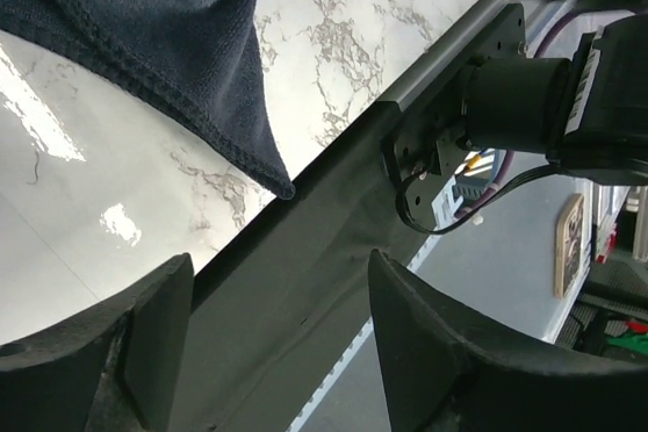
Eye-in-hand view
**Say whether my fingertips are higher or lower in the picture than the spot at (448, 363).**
Higher.

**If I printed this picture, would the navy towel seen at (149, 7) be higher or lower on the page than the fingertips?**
Higher.

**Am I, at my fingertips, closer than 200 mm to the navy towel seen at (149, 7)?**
Yes.

